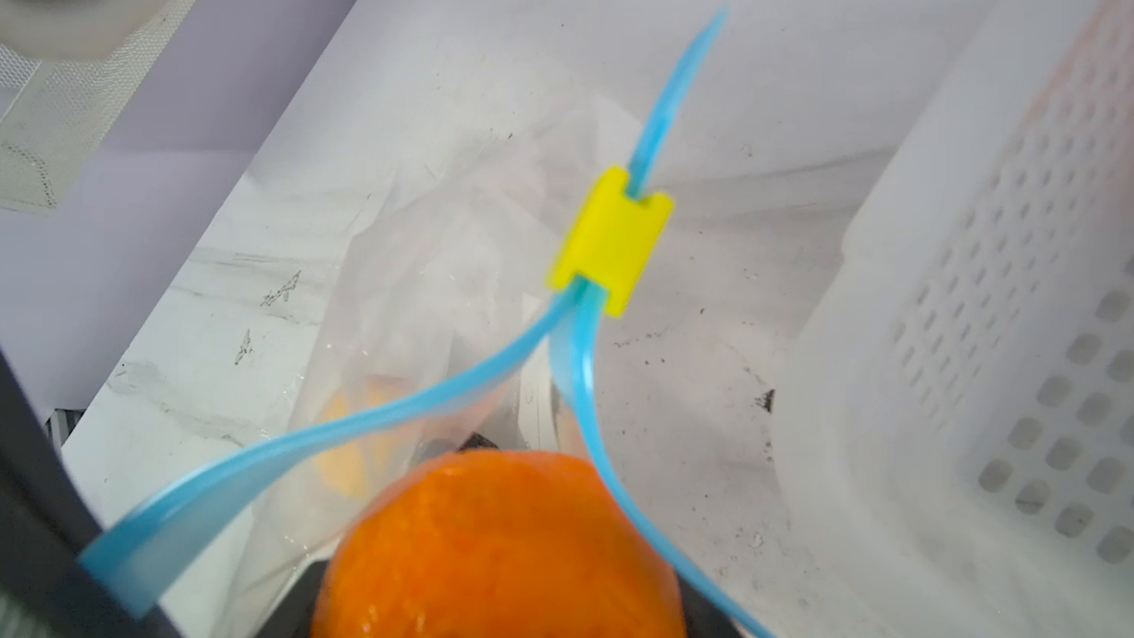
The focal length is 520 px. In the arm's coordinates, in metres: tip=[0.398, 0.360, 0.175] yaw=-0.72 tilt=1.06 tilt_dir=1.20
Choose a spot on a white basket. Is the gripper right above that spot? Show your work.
White basket: pixel (1006, 432)
Spot straight below the gripper: (485, 584)
Error right in the image ≈ 0.113 m
Error up in the image ≈ 0.041 m
Image right, in the arm's axes = (cos(yaw), sin(yaw)) = (cos(-0.72), sin(-0.72)) = (0.752, -0.659)
Image up, in the arm's axes = (-sin(yaw), cos(yaw)) = (0.659, 0.752)
Move = error right * image right + error up * image up = 0.113 * (0.752, -0.659) + 0.041 * (0.659, 0.752) = (0.112, -0.044) m
Goal = tip + move = (0.398, 0.360) + (0.112, -0.044) = (0.510, 0.316) m
Distance to move = sqrt(0.112^2 + (-0.044)^2) = 0.120 m
Lined up (within 0.02 m)? 0.120 >= 0.02, so no
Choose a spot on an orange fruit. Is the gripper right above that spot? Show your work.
Orange fruit: pixel (497, 635)
Spot straight below the gripper: (485, 584)
Error right in the image ≈ 0.015 m
Error up in the image ≈ -0.005 m
Image right, in the arm's axes = (cos(yaw), sin(yaw)) = (cos(-0.72), sin(-0.72)) = (0.752, -0.659)
Image up, in the arm's axes = (-sin(yaw), cos(yaw)) = (0.659, 0.752)
Move = error right * image right + error up * image up = 0.015 * (0.752, -0.659) + (-0.005) * (0.659, 0.752) = (0.008, -0.014) m
Goal = tip + move = (0.398, 0.360) + (0.008, -0.014) = (0.406, 0.346) m
Distance to move = sqrt(0.008^2 + (-0.014)^2) = 0.016 m
Lined up (within 0.02 m)? 0.016 < 0.02, so yes
